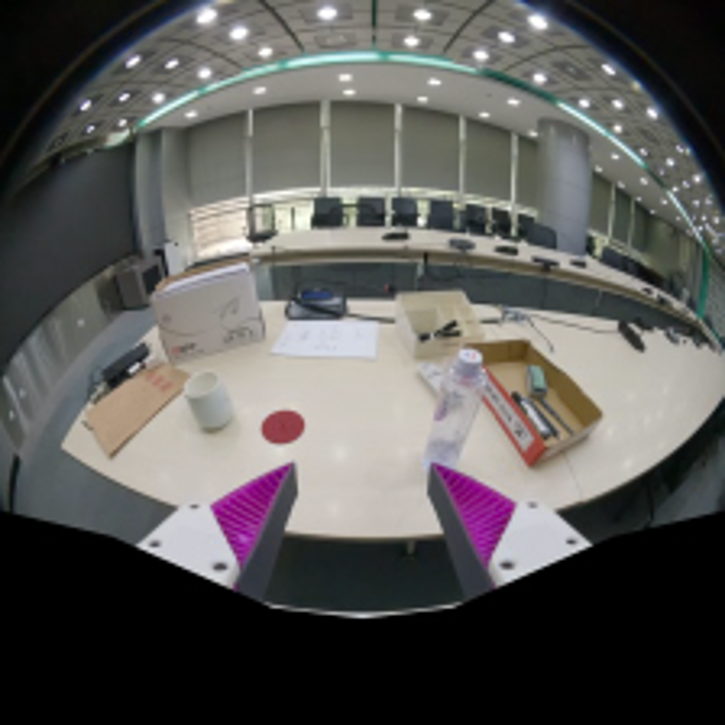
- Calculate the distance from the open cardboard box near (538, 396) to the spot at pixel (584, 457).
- 20.1 centimeters
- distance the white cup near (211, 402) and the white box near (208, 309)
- 32.4 centimeters
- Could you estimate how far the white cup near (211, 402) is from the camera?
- 48.5 centimeters
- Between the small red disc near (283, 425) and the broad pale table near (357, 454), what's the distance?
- 16.5 centimeters
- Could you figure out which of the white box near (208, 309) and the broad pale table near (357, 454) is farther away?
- the white box
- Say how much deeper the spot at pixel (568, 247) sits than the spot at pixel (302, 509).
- 297.2 centimeters
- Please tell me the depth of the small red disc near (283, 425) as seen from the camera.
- 54.5 centimeters
